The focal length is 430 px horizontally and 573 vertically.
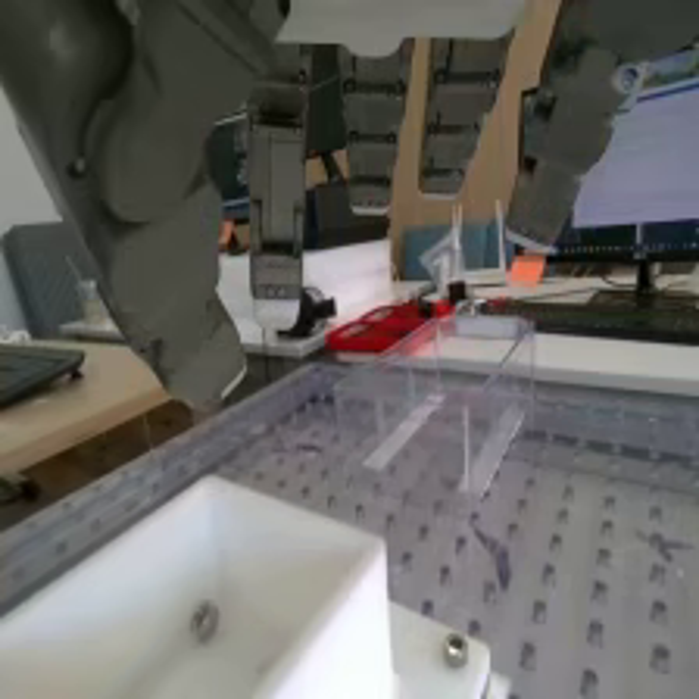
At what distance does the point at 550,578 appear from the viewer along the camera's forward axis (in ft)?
0.76

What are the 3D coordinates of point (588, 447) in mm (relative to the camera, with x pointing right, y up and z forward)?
(188, -60, 341)

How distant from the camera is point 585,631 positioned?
201mm

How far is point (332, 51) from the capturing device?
1.34 metres

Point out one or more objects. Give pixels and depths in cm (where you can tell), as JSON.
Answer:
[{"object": "flat white base plate", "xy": [416, 644], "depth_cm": 19.2}, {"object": "little round silvery metal ring", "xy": [204, 622]}, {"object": "clear plastic box", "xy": [507, 413]}]

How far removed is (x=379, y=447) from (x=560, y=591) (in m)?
0.16

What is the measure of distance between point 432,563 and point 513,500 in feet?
0.26

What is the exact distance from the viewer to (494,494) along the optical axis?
30.2 centimetres

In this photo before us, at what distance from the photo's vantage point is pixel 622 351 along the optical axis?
2.412 feet

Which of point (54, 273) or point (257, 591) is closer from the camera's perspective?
point (257, 591)

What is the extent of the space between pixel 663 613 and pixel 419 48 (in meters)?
3.08

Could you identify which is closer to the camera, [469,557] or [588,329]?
[469,557]

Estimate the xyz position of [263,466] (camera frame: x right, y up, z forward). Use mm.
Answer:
(-81, -80, 384)

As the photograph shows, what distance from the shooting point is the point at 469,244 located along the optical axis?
2.61 meters

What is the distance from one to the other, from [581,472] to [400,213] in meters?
2.87

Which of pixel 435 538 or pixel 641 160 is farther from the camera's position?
pixel 641 160

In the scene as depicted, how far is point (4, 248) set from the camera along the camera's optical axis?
2058 millimetres

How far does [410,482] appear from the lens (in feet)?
1.05
